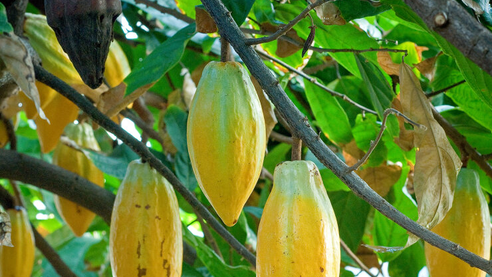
Please estimate how far the withered leaf at (429, 155) lies from the surface at (252, 145). Answer in inches. Roughly is fine. Answer in JSON.
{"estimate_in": 7}

Depth estimate for the surface at (252, 145), please. Answer in inches. Roughly is fine. Answer in JSON.
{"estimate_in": 32}

The yellow cacao pod at (296, 258) — depth in inches? Roughly is fine. Answer in JSON.
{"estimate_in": 30}

Is the separation between the withered leaf at (429, 155) and the camera under 70 inches? Answer in JSON.
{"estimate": true}

the surface at (457, 233) further from lens than the surface at (231, 80)
Answer in JSON.
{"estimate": true}

For this image, determine the depth of the surface at (127, 255). Answer in inches. Roughly is fine. Answer in JSON.
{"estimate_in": 38}

